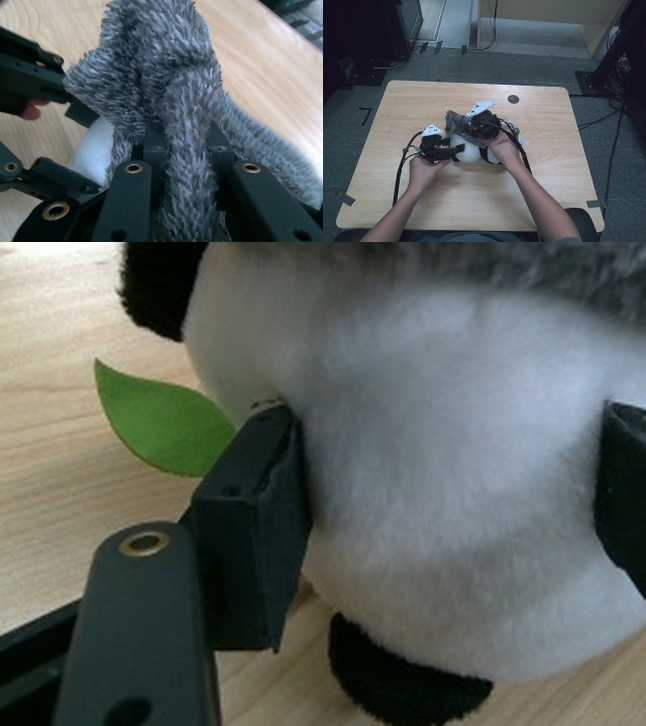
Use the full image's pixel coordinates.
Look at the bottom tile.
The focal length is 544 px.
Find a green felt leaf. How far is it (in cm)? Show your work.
Position in the image: (161, 421)
Edge pixels: (139, 460), (171, 383)
Size in the image = sqrt((171 - 139)^2 + (460 - 383)^2) = 83 px
Actual size: about 2.5 cm
Distance = focal length * actual size / size in the image = 544 * 2.5 / 83 = 16.4 cm
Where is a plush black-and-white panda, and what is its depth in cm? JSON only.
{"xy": [456, 499], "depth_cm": 8.4}
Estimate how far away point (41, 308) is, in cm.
17.9
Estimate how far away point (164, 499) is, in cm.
15.5
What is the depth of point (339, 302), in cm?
8.5
